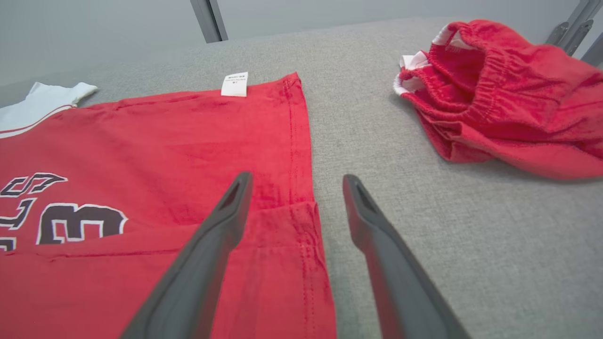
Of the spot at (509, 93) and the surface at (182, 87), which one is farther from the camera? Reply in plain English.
Depth comparison of the surface at (182, 87) and the spot at (509, 93): the farther is the surface at (182, 87).
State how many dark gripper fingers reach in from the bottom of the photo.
two
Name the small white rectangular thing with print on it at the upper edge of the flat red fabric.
a clothing tag
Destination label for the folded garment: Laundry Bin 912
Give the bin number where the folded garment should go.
The folded garment should go in bin 912.
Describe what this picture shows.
A gripper hovers over a gray surface where a red garment with black and white lettering lies flat and another red garment sits crumpled at the right.
